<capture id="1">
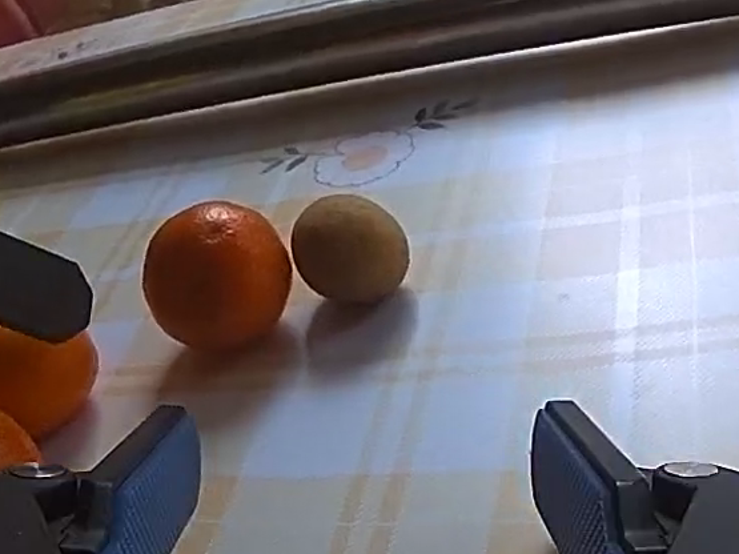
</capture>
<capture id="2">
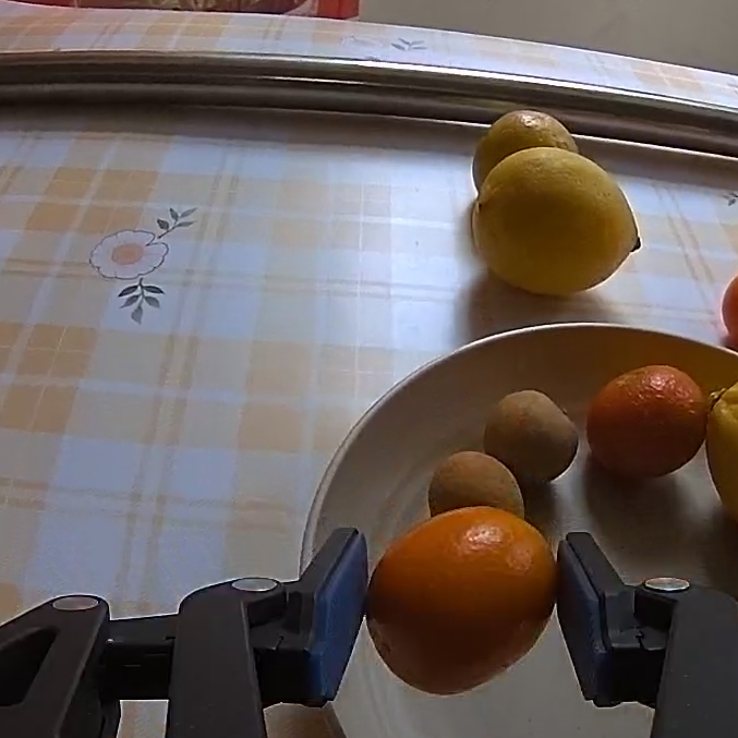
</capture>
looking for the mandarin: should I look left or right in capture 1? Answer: Left
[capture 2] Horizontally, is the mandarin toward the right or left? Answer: Right
